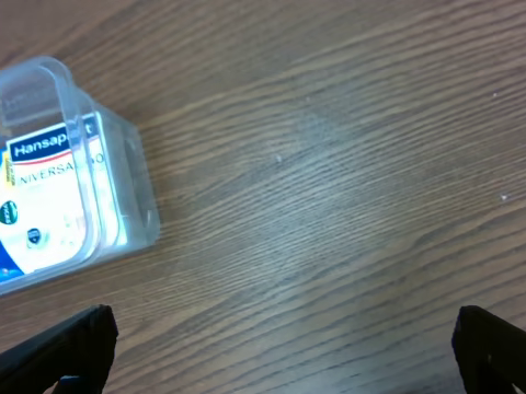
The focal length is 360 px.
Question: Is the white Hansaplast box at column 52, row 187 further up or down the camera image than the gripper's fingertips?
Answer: The white Hansaplast box at column 52, row 187 is further up in the camera image.

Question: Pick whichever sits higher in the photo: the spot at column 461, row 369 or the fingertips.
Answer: The fingertips are higher in the photo.

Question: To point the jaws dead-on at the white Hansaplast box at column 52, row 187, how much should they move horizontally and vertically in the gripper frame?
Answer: Go 17.1 cm left and 3.3 cm down.

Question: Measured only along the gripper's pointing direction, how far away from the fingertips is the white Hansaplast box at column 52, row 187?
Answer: 16.9 cm ahead.

